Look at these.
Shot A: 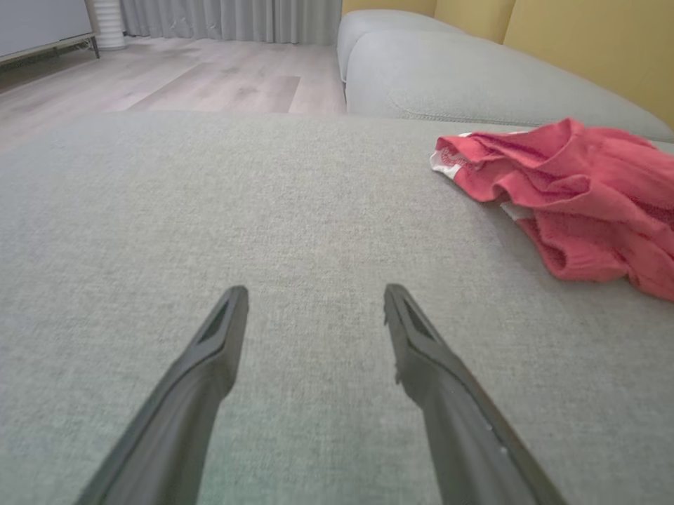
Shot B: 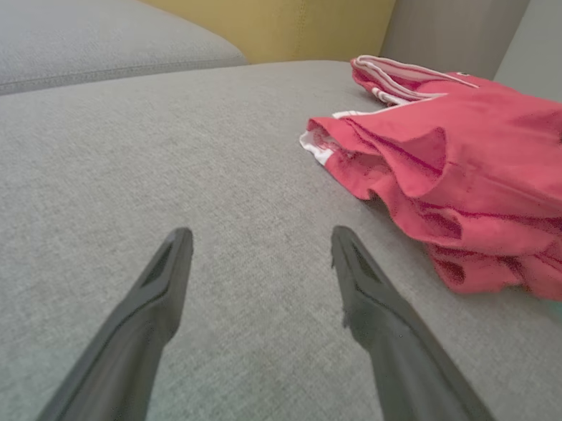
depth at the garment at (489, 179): 16.0 centimeters
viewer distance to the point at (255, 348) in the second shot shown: 12.8 centimeters
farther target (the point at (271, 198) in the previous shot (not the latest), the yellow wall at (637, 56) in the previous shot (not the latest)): the yellow wall at (637, 56) in the previous shot (not the latest)
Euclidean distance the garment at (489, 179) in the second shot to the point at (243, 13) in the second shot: 66.7 centimeters
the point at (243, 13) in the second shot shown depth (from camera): 68.4 centimeters
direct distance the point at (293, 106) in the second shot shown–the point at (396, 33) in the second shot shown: 63.2 centimeters
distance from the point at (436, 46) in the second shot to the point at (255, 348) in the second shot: 83.4 centimeters
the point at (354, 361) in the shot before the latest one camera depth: 14.8 centimeters
